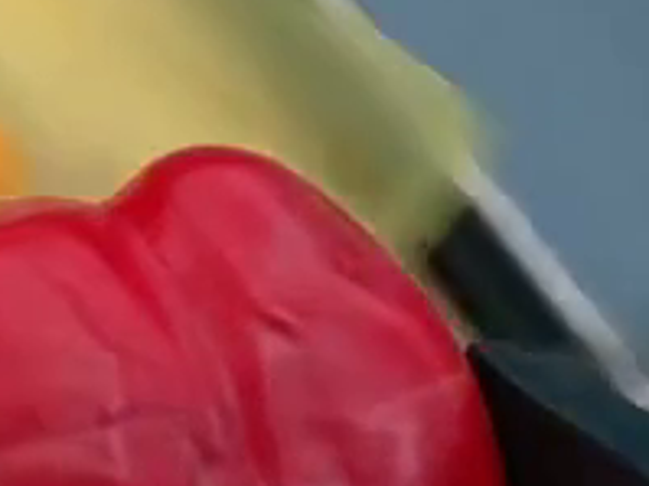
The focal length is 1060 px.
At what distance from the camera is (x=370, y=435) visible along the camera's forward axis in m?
0.093

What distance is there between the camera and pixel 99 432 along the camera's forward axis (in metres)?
0.085

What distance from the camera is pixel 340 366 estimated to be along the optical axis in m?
0.095

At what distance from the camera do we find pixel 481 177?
1.331ft

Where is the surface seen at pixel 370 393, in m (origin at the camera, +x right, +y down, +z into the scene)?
(0.003, 0.013, 0.095)

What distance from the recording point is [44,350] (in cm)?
8.7

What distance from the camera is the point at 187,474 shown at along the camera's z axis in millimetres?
86

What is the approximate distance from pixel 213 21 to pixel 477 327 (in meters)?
0.142

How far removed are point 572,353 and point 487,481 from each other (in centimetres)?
28.3

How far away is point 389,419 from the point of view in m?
0.094

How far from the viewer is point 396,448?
94 mm

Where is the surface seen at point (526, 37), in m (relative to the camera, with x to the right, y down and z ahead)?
(0.275, -0.293, 1.604)

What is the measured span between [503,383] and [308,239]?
0.023 meters

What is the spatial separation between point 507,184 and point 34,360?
1.414 meters

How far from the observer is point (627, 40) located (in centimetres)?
165.7

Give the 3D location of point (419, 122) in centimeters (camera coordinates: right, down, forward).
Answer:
(2.8, -3.8, 35.0)
